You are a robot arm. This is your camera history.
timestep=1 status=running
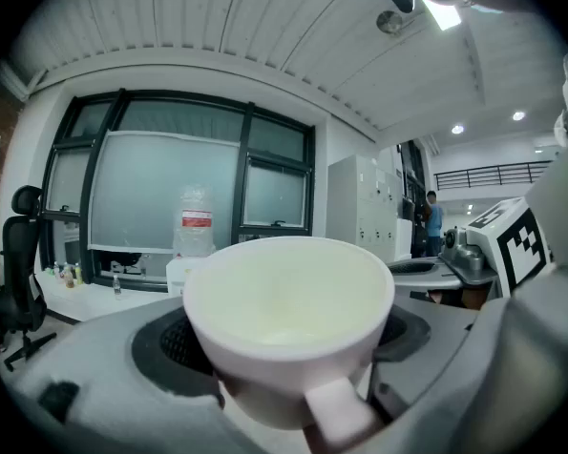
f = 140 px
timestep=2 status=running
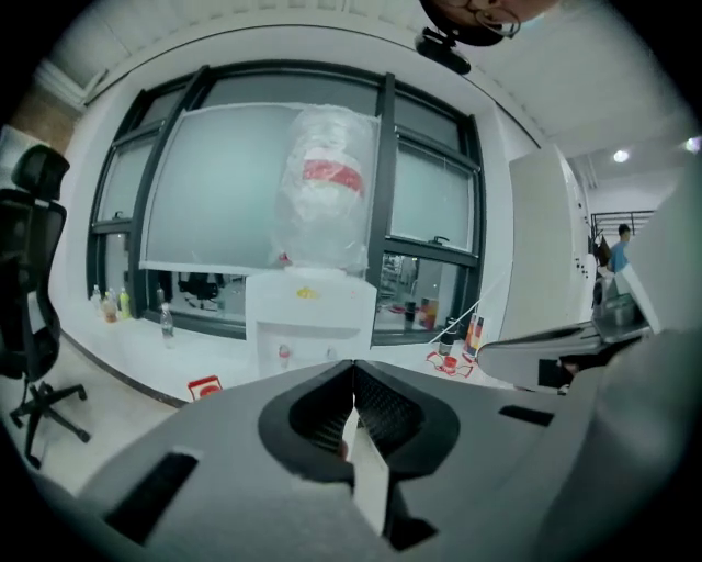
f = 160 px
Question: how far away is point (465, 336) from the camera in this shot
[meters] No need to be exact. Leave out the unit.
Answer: 1.1

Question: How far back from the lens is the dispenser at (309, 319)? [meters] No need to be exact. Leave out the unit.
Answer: 0.3

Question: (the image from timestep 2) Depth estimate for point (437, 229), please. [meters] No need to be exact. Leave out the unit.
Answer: 1.1

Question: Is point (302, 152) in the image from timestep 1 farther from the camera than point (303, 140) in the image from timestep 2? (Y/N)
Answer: Y

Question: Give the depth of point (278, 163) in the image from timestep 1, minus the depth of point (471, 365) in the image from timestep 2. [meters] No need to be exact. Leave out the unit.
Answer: 0.9

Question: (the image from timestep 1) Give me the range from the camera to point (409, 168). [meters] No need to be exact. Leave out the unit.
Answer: 3.1

